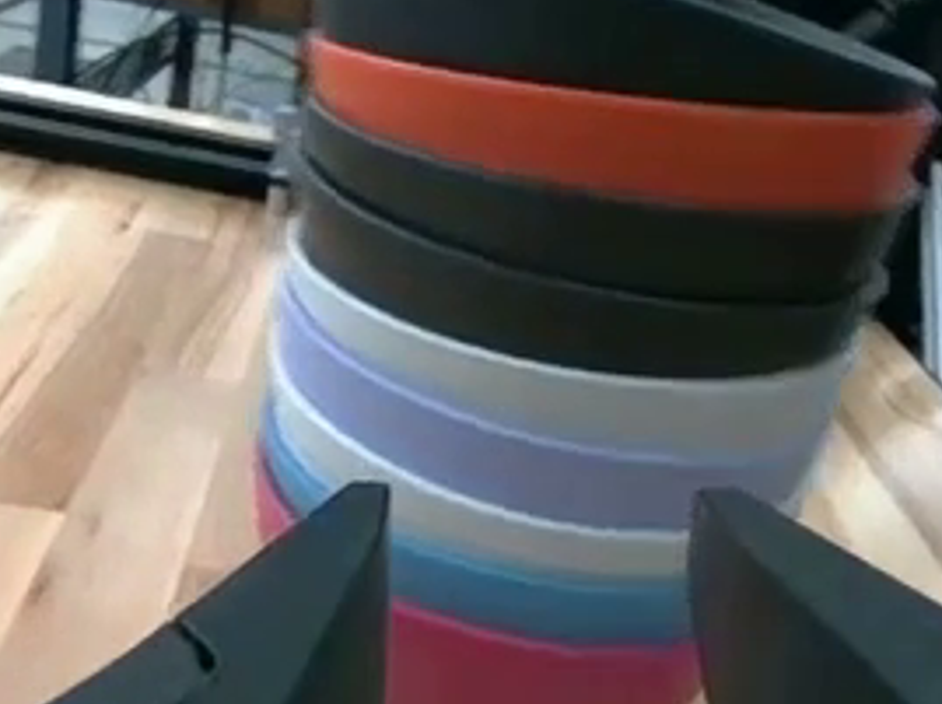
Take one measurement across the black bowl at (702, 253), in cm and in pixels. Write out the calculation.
Real size ≈ 12.0 cm
Edge pixels: (320, 170), (872, 269)
Apparent size = √((872 - 320)² + (269 - 170)²) = 561 px
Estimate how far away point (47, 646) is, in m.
0.33
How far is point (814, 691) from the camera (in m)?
0.08
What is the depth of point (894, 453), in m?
0.60
